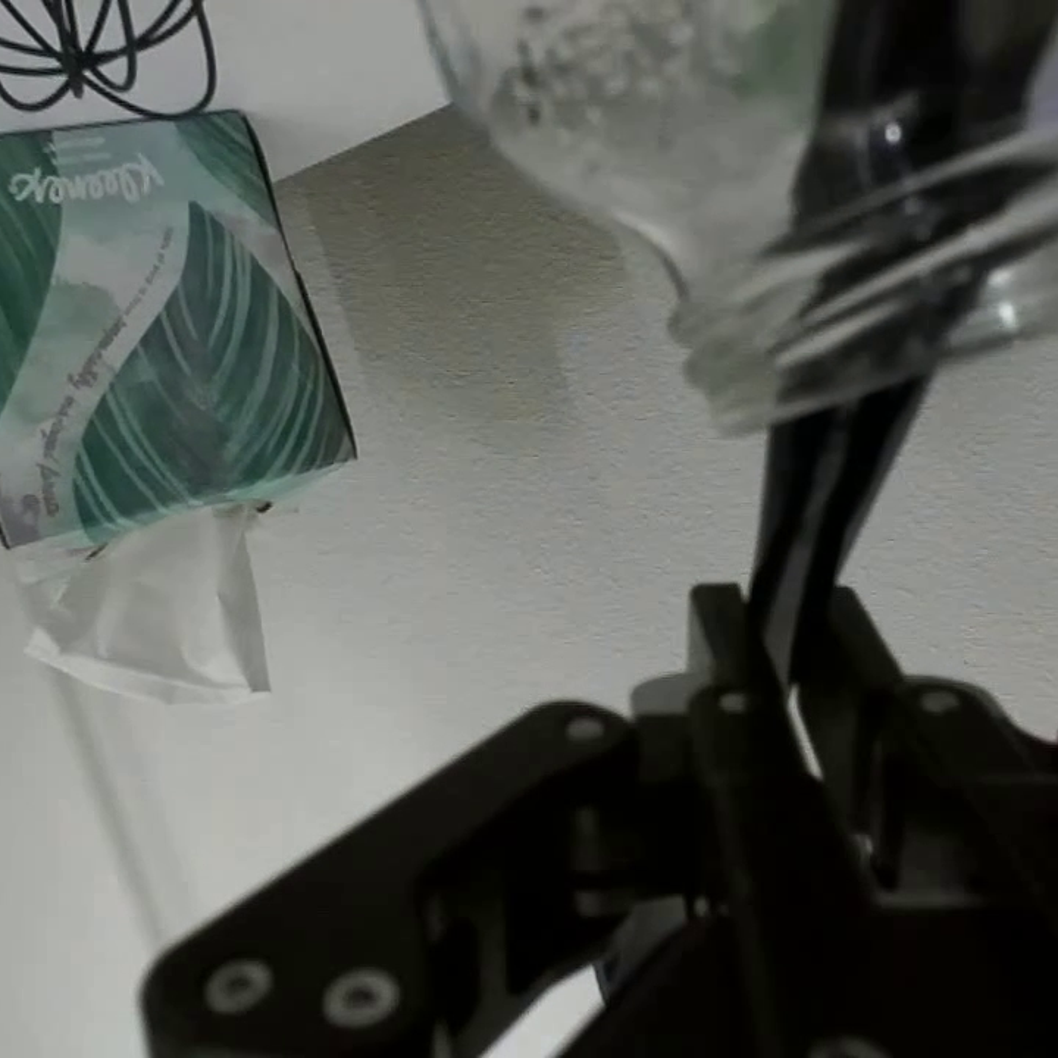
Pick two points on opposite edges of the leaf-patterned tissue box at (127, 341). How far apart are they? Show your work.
Physical span ≈ 12.4 cm
Endpoints: (66, 129), (177, 511)
Span in the image = √((177 − 66)² + (511 − 129)²) = 398 px
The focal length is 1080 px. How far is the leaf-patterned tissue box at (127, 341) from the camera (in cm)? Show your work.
Distance = focal length × physical span ÷ span in the image = 1080 × 12.4 ÷ 398 = 33.6 cm
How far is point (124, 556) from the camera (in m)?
0.373
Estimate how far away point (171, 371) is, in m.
0.346
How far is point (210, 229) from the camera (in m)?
0.352
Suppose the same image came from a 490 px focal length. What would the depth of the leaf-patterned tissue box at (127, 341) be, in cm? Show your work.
Distance = focal length × physical span ÷ span in the image = 490 × 12.4 ÷ 398 = 15.3 cm
